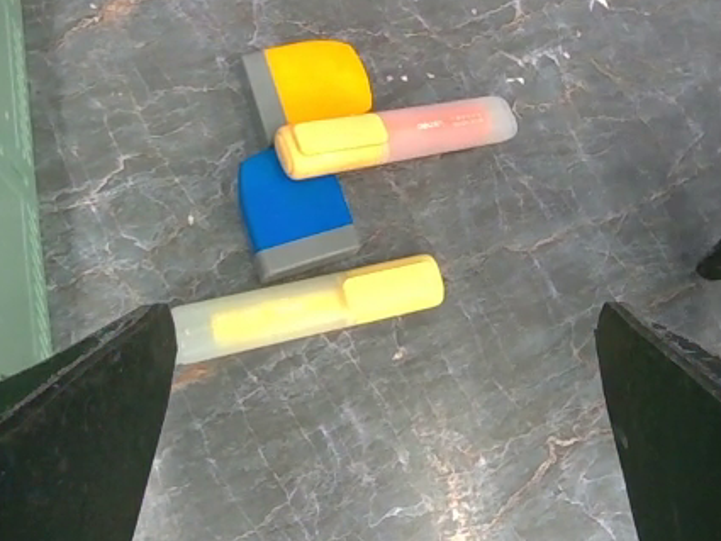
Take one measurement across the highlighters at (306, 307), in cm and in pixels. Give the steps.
Real size: about 2.3 cm
Endpoints: (301, 281), (313, 335)
Apparent size = sqrt((313 - 301)^2 + (335 - 281)^2) = 55 px
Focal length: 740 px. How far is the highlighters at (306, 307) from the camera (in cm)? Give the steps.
Depth = focal length * real size / apparent size = 740 * 2.3 / 55 = 30.9 cm
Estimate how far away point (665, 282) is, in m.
0.362
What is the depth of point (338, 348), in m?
0.316
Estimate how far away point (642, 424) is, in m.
0.123
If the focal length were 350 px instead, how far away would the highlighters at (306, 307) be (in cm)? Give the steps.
Depth = focal length * real size / apparent size = 350 * 2.3 / 55 = 14.6 cm
